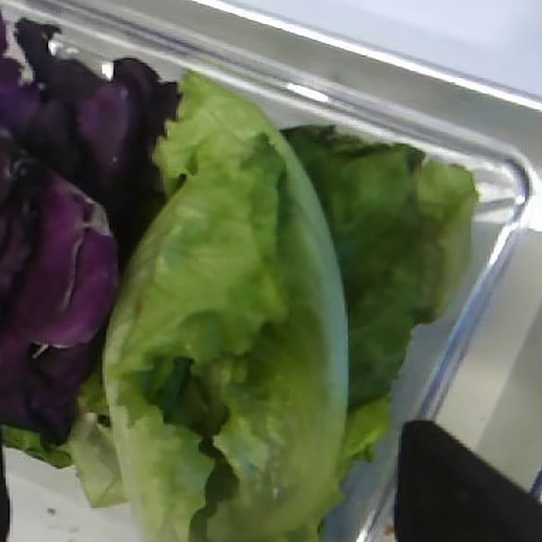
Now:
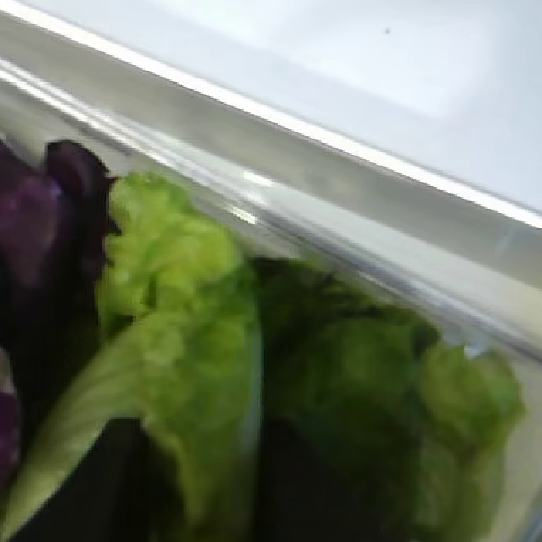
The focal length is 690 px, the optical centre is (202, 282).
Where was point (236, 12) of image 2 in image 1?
out of view
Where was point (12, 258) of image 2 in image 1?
[98, 148]
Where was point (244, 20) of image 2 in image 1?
out of view
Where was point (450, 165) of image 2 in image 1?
[426, 47]
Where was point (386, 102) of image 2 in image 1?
[371, 4]
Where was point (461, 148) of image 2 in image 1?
[433, 32]
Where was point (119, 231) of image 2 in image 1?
[174, 114]
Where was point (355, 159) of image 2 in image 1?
[349, 51]
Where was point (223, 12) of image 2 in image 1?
out of view
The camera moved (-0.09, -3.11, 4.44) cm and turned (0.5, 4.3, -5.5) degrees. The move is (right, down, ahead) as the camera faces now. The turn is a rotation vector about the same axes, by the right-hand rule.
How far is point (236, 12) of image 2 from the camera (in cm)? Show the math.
Same point in image 1: out of view, so can't triangulate
Estimated depth ≈ 15.0 cm
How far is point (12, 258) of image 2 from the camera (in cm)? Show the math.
Same point in image 1: (98, 148)
Lens distortion: small
Corrected for the turn = (98, 148) rotated by (-0.5, -4.3, 5.5) degrees = (58, 141)
Shift in y = 141 − 258 = -117 px
Pixels from centre = 141 − 282 = -141 px
Depth = (focal length × move down − pixels from centre × move ahead) ÷ shift = (690 × (-3.11) − (-141) × 4.44) ÷ (-117) = (-2145.9 − (-626.04)) ÷ (-117) = -1519.86 ÷ (-117) = 13.0 cm
